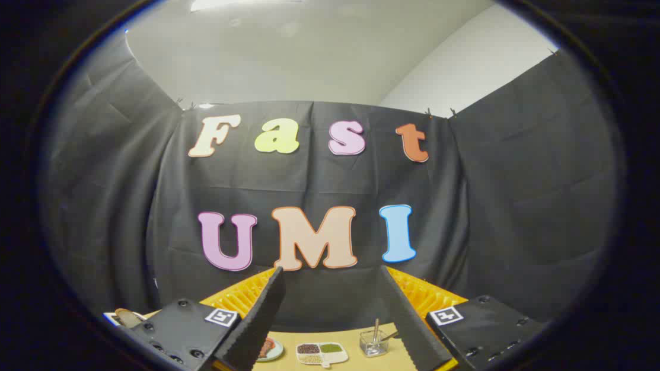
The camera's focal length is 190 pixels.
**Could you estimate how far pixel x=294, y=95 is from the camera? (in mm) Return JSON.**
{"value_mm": 1560}

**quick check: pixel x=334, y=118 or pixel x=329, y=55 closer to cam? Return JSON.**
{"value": "pixel x=334, y=118"}

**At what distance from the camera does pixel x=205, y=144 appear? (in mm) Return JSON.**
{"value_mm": 787}

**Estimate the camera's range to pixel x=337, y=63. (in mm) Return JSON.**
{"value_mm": 1204}

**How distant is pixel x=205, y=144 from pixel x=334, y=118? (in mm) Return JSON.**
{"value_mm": 642}

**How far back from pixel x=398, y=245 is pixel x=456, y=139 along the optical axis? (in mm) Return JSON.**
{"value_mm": 113}

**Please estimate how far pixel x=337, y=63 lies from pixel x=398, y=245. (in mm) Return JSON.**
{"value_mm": 1456}

